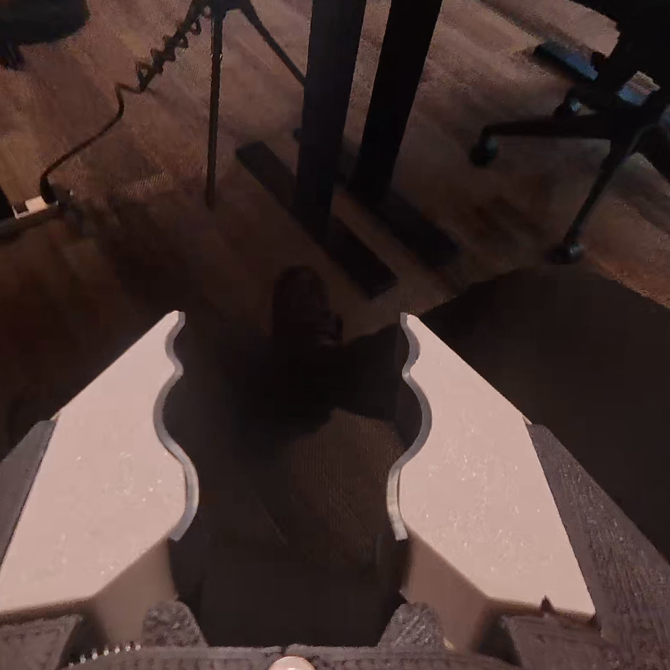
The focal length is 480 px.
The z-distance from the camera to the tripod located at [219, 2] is 1.05 meters.
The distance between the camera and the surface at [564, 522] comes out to 0.07 meters.
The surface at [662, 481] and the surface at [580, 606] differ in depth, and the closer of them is the surface at [580, 606].
